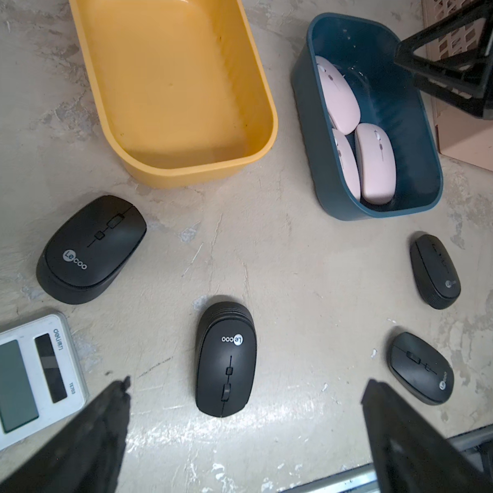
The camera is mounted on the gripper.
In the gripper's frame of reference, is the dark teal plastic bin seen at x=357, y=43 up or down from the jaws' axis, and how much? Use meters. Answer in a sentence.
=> The up/down move of the end effector in its own frame that lines it up with the dark teal plastic bin seen at x=357, y=43 is 0.141 meters up.
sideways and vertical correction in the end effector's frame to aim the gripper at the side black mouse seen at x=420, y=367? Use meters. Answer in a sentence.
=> To line the gripper up with the side black mouse seen at x=420, y=367 in its own frame, it should move 0.201 meters to the right and 0.192 meters down.
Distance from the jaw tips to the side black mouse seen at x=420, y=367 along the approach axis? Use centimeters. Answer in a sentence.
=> Ignoring sideways offset, the side black mouse seen at x=420, y=367 is ahead of the fingertips along the gripper's pointing direction by 17.1 centimeters.
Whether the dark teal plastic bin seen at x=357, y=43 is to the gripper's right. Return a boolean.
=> true
